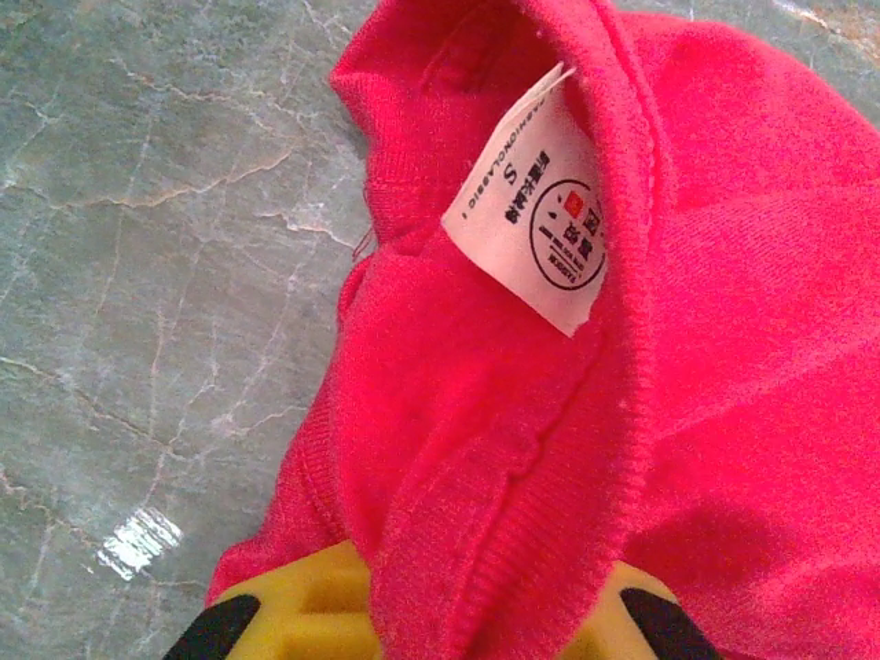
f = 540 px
Question: As pictured, is the red t-shirt at (729, 150) to the left or the right of the gripper fingers?
Options: left | right
Answer: right

Question: Relative to the white label at (524, 216), which way is the red t-shirt at (729, 150) in the photo: right or left?
Options: right | left
Answer: right

Question: Up or down: which image direction moves the gripper away from the red t-shirt at (729, 150)?
Options: down | up
Answer: down

